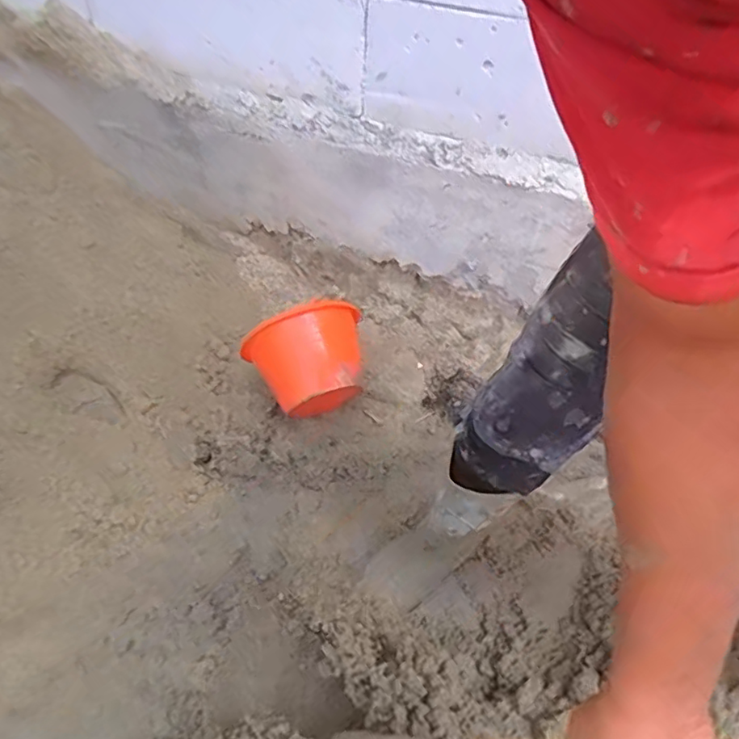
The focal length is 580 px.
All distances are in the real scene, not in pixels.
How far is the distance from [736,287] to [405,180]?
0.936m

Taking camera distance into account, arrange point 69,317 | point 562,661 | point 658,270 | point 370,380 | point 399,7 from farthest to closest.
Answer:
point 370,380 > point 69,317 > point 399,7 > point 562,661 > point 658,270

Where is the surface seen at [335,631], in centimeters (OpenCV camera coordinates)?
(-4.3, 32.7, 70.7)

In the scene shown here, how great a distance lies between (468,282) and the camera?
1.229 metres

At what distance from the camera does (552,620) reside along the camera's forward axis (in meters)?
0.934

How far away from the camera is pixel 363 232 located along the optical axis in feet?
4.031

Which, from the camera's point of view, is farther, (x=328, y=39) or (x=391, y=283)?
(x=391, y=283)

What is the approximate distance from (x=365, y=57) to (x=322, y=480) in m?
0.763

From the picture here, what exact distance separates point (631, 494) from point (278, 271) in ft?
3.614

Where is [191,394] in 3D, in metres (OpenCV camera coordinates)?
(-0.354, 0.050, 1.142)

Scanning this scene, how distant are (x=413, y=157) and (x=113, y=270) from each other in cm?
64.7

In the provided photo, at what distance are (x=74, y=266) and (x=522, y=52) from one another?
2.989ft

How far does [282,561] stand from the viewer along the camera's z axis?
970 millimetres

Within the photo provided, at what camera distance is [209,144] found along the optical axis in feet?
4.323

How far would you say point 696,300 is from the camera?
261 mm

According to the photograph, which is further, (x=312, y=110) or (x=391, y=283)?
(x=391, y=283)

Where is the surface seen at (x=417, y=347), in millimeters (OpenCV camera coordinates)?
(105, -47, 1285)

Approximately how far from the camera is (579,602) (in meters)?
0.942

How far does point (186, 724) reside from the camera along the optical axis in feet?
2.477

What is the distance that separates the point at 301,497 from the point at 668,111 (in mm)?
936

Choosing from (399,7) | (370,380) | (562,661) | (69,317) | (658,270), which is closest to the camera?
(658,270)

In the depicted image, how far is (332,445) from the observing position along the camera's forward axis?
1.121 meters
